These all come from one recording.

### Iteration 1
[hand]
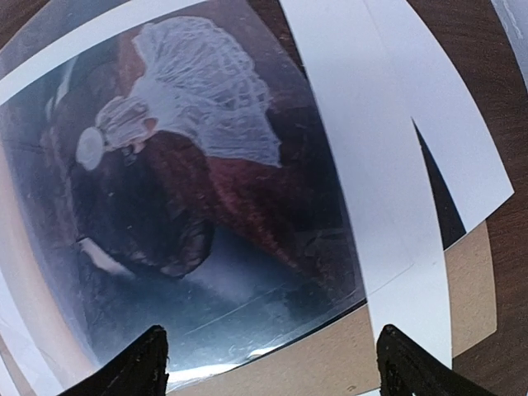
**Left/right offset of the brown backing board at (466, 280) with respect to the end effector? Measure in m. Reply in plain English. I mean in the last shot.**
Roughly 0.119 metres to the right.


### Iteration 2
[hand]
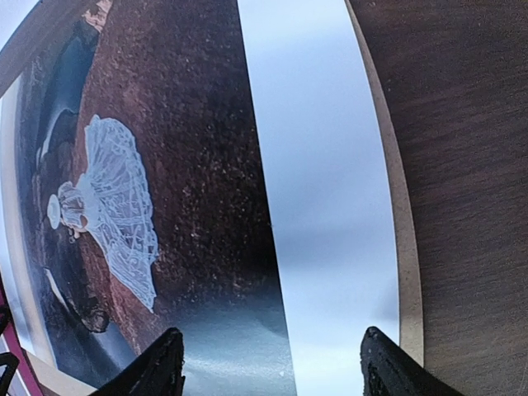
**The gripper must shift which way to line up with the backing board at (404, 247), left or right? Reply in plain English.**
My answer: right.


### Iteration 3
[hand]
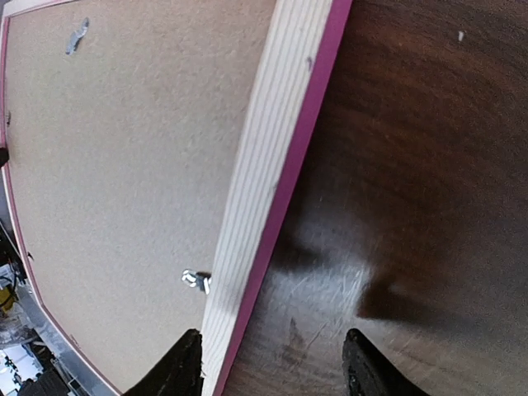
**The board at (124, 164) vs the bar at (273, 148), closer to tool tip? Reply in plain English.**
The nearer one: the bar.

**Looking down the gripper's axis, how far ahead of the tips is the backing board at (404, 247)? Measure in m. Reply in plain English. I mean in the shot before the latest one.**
0.022 metres from the fingertips.

